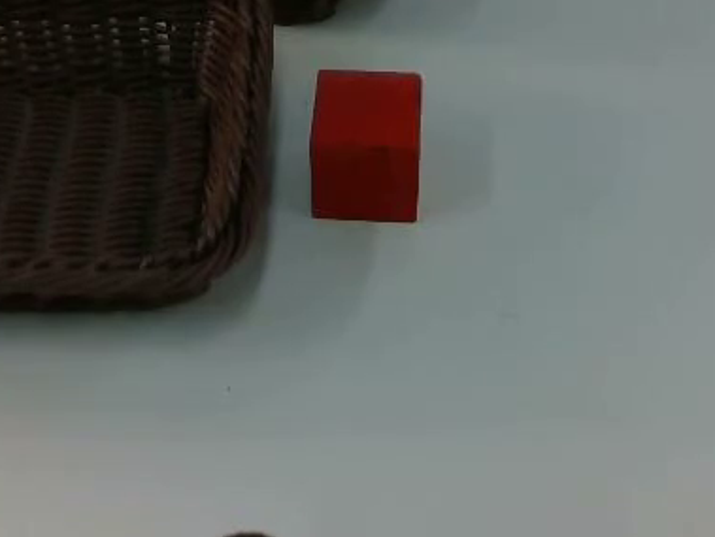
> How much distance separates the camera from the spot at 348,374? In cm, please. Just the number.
46.8
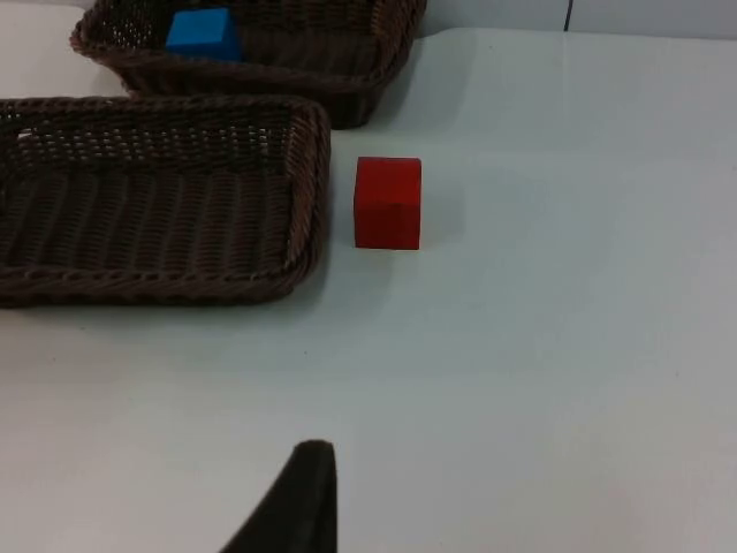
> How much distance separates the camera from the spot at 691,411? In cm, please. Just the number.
43.0
